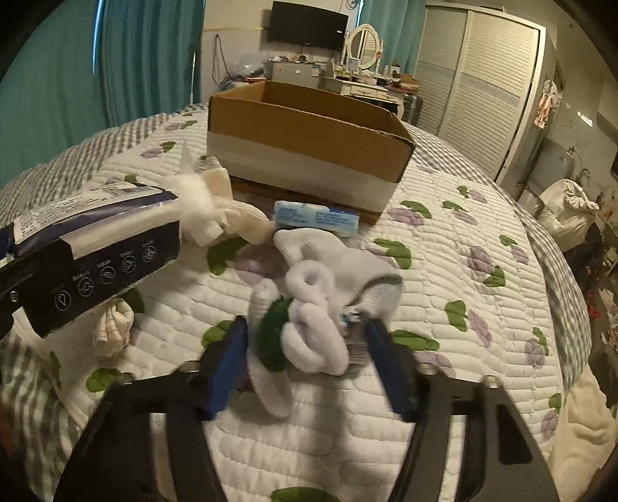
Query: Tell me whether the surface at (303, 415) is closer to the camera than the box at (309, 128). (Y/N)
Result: Y
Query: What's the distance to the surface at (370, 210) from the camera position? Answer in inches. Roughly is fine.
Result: 10 inches
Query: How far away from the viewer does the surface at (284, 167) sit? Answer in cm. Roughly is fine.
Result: 23 centimeters
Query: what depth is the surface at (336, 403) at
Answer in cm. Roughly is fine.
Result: 12 centimeters
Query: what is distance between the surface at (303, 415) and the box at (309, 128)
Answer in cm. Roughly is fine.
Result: 22 centimeters
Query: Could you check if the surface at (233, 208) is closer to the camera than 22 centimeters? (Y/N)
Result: Y
